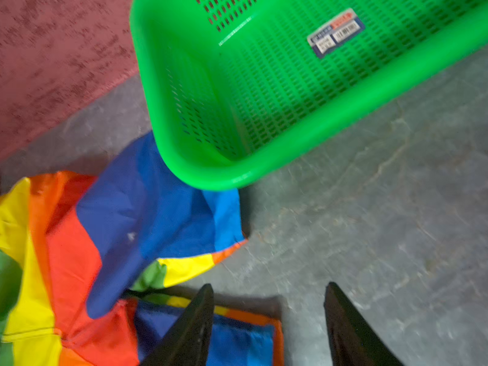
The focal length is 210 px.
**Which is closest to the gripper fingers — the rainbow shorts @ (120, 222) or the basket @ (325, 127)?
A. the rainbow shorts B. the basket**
B

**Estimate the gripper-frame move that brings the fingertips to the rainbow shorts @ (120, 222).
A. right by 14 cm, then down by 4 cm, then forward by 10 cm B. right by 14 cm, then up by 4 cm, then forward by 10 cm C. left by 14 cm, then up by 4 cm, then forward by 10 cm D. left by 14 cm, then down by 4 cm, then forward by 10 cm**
D

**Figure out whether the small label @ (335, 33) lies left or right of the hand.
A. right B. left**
A

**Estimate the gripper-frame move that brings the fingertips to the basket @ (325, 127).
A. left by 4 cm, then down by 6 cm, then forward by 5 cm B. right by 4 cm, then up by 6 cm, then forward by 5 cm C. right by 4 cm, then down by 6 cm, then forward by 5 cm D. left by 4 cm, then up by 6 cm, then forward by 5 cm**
B

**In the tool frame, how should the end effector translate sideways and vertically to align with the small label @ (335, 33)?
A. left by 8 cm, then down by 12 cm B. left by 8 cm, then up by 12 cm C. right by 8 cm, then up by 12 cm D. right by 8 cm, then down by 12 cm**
C

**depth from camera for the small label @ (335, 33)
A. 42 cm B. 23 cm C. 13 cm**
B

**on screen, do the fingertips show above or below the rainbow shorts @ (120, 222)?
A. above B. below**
B

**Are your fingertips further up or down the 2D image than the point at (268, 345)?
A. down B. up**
B

